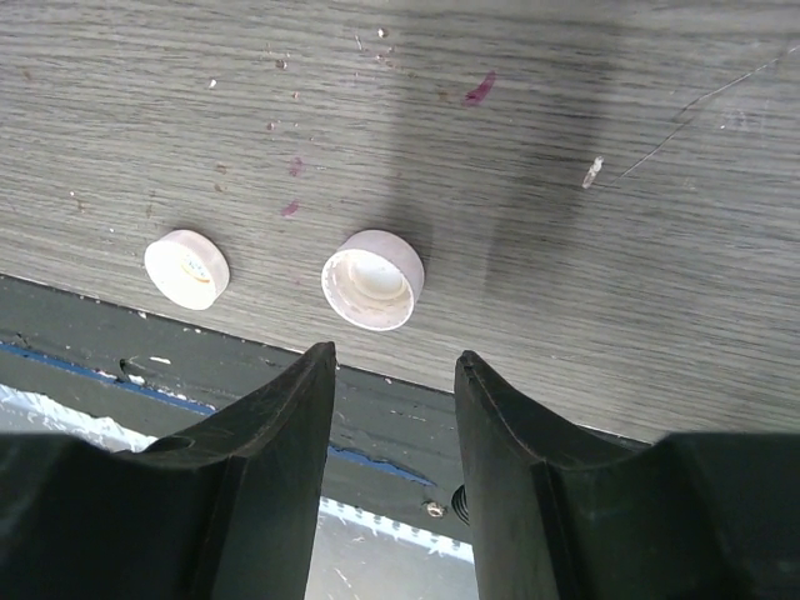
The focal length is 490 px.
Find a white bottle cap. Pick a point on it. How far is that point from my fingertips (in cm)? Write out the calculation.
Where the fingertips would meet: pixel (392, 358), depth ≈ 14.9 cm
White bottle cap: pixel (188, 268), depth ≈ 18.2 cm
Ahead = object depth − fingertip depth = 18.2 − 14.9 = 3.3 cm
Right of the fingertips ≈ -7.7 cm
Down from the fingertips ≈ -3.0 cm
Distance = √(ahead² + right² + down²) = √(3.3² + (-7.7)² + (-3.0)²) = 8.9 cm
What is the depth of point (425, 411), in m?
0.202
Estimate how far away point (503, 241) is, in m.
0.144
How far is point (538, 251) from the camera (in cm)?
14.2
